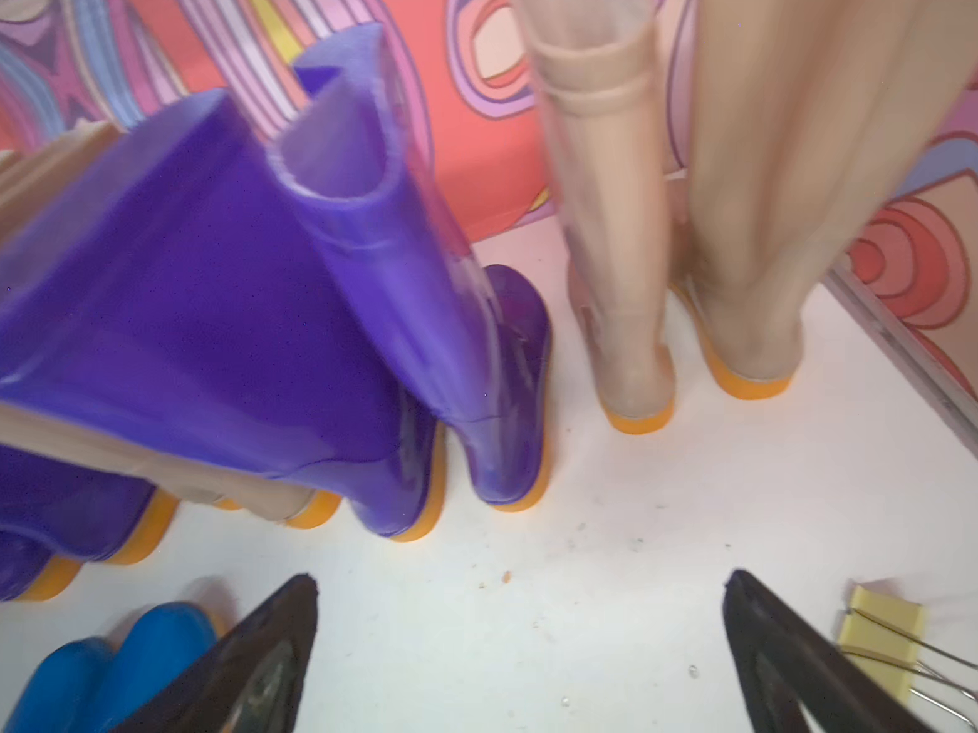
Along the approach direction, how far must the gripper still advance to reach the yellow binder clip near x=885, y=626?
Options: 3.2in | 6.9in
3.2in
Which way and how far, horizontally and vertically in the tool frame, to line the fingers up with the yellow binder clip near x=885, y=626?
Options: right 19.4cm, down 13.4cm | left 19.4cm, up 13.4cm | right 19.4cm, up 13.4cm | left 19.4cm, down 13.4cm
right 19.4cm, down 13.4cm
